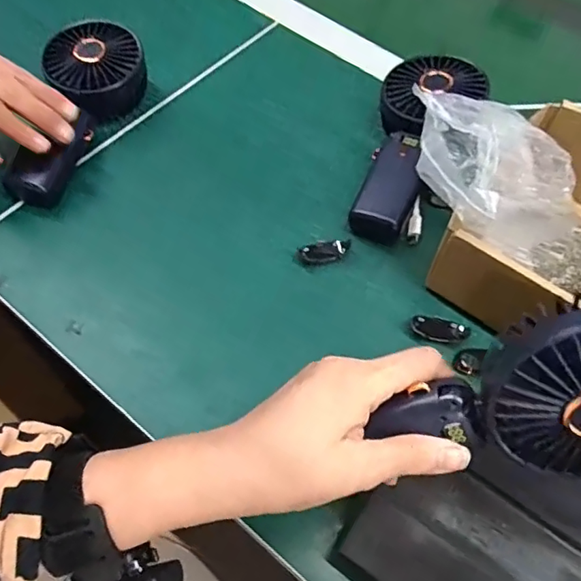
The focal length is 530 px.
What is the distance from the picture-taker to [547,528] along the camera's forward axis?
1.035 ft

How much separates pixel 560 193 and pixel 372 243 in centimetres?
13.4

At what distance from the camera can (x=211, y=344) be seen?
0.40 m

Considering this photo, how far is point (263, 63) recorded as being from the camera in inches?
21.38

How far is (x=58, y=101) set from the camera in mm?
429

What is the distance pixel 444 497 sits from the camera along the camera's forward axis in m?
0.32

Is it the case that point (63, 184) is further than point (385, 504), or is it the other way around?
point (63, 184)

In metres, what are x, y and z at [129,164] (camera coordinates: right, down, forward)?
(-0.145, -0.111, 0.486)

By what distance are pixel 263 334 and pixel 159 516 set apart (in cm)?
18.6

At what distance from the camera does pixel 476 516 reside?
31.7 cm

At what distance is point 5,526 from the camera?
23.4cm

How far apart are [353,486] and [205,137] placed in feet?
1.15

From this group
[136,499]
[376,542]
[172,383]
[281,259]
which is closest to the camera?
[136,499]

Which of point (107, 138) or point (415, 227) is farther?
point (107, 138)

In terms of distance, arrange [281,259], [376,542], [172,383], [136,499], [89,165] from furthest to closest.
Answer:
1. [89,165]
2. [281,259]
3. [172,383]
4. [376,542]
5. [136,499]

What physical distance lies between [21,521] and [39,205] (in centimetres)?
30.3

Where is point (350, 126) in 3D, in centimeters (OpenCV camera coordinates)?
(5.2, -14.2, 49.2)

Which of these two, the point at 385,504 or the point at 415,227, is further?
the point at 415,227

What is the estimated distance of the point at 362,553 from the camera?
0.29 metres

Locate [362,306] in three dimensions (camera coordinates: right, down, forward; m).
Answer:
(0.055, 0.013, 0.414)

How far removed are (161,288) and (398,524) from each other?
249 mm

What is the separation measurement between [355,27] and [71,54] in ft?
3.35

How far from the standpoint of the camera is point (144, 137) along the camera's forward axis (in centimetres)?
50.1
